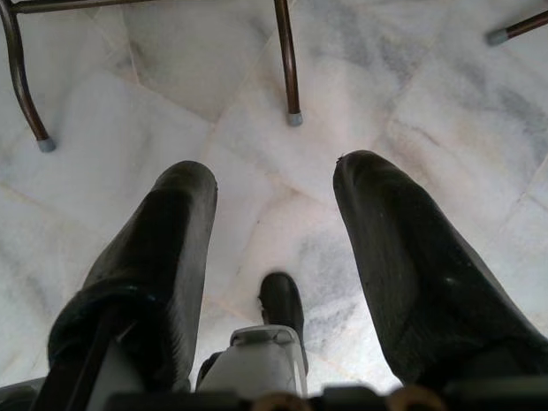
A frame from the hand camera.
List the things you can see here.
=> There are two dark gripper fingers, brown metal legs with grey tips, a pale veined floor, and a grey part with a black rounded object by it.
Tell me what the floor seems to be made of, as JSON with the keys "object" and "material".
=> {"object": "floor", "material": "marble or marble-look tile"}
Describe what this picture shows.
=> Two dark gripper fingers point out over a pale, veined floor, with brown metal furniture legs at the top and a black, rounded object on a grey part between the fingers.
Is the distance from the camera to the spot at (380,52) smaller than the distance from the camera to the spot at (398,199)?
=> no
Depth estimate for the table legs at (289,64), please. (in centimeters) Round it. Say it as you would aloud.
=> fifty-eight centimetres
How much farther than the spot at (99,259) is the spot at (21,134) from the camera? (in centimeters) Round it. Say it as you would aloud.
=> fifty-nine centimetres
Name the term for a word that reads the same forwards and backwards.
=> A palindrome
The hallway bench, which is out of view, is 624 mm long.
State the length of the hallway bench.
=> The hallway bench is 624 mm long.
